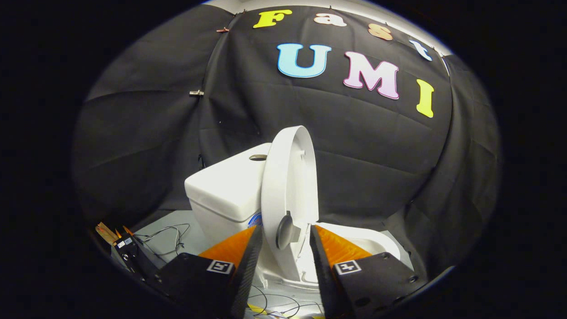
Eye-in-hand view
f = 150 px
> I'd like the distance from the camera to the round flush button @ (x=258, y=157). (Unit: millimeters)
335 mm.
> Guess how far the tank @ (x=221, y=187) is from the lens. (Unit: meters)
0.188 m.
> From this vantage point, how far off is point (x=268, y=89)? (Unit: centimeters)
77.0 cm.
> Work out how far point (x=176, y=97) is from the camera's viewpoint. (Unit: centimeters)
65.3 cm.
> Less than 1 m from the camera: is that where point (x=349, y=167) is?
Yes.
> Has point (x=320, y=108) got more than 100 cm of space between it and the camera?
No.
